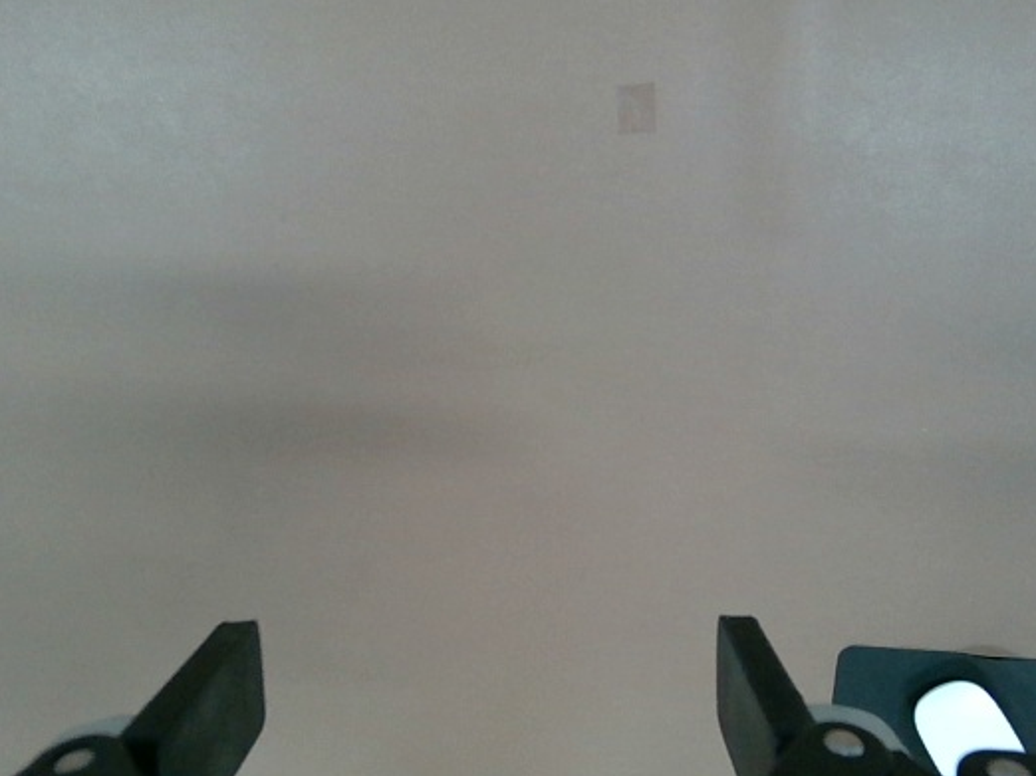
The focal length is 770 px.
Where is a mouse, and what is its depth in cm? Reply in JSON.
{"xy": [951, 721], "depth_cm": 52.5}
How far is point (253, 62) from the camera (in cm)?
48.0
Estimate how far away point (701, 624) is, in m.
0.54
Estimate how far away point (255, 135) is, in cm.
48.9
